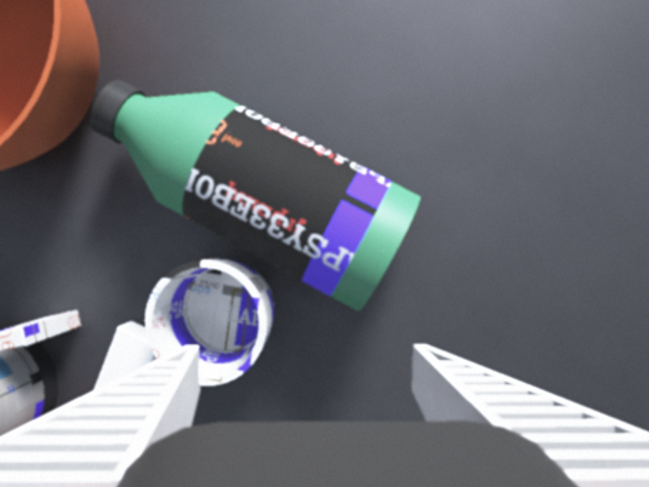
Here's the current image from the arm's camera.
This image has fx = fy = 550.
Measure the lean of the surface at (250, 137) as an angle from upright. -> around 54 deg
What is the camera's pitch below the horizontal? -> around 86 deg
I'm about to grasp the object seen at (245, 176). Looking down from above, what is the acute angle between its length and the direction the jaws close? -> around 28 deg
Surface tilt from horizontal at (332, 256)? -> around 23 deg
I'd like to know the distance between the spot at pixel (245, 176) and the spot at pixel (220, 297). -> around 0.091 m
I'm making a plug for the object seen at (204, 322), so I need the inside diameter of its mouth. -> around 0.053 m
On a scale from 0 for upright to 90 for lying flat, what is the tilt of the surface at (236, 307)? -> around 90 deg
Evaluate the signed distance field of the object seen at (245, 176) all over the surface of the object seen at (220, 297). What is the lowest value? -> around 0.009 m
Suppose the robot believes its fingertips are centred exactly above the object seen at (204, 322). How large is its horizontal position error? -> around 0.055 m
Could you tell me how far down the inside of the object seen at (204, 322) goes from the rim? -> around 0.046 m
